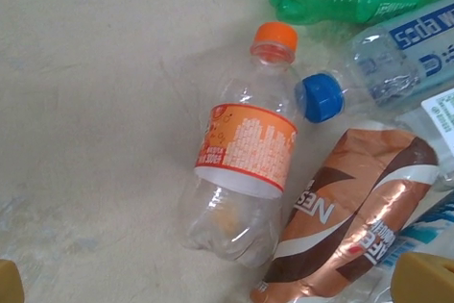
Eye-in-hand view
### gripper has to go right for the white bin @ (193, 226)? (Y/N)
Not visible

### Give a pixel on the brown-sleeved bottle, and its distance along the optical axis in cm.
(347, 229), 20.8 cm

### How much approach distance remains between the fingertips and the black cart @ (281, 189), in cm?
Not in this picture

